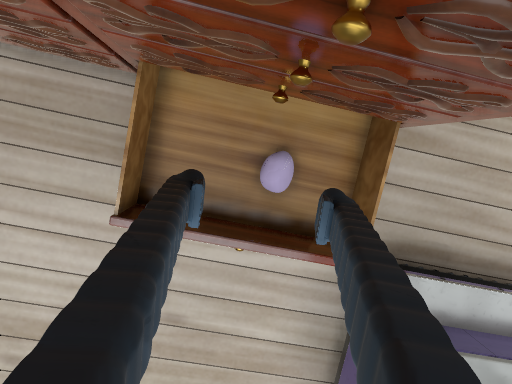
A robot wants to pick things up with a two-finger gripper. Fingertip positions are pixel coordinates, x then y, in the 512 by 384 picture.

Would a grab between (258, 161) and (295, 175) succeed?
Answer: Yes

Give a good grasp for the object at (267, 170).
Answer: [[257, 163], [295, 177]]

